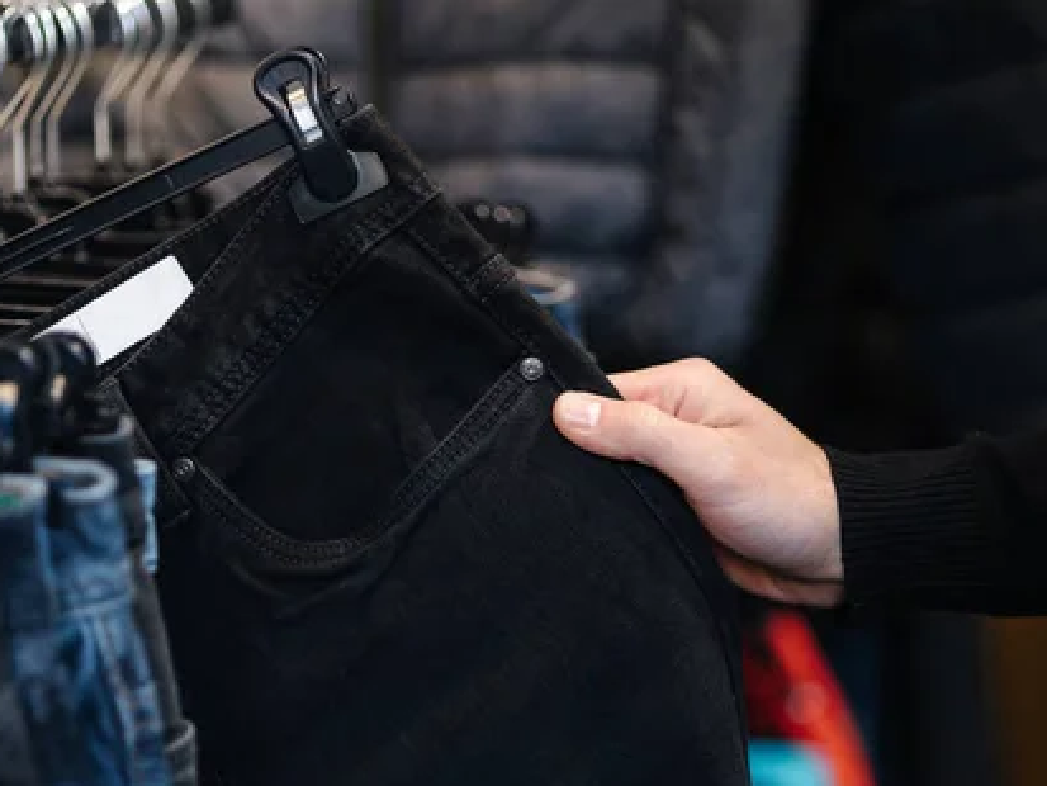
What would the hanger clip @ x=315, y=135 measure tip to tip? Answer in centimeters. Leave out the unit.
7.0
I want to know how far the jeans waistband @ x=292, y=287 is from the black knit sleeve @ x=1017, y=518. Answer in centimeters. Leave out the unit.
39.3
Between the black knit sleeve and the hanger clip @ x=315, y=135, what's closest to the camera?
hanger clip
